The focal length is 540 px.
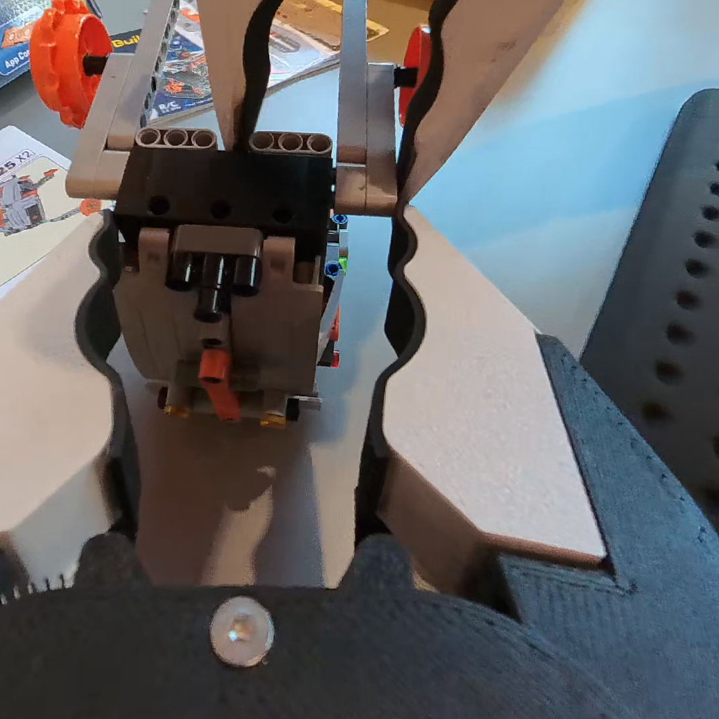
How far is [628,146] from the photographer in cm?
35.4

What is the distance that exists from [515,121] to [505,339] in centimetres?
31.4

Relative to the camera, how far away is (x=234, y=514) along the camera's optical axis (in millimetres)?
217

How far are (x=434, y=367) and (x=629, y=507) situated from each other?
2.9 centimetres

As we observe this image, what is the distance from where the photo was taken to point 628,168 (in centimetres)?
34.3

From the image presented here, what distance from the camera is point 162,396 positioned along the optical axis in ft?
0.65

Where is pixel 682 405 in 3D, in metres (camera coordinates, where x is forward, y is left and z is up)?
(0.242, -0.120, -0.014)

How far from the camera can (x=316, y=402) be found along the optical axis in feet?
0.73

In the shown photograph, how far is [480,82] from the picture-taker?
0.12 meters

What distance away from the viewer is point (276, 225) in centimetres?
12.9

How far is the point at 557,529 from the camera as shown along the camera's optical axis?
72mm

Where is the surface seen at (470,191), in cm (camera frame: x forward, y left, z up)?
(32.0, -6.3, 10.0)

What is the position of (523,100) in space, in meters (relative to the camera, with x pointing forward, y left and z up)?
(0.370, -0.111, 0.180)

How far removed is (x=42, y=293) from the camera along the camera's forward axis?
0.09 metres
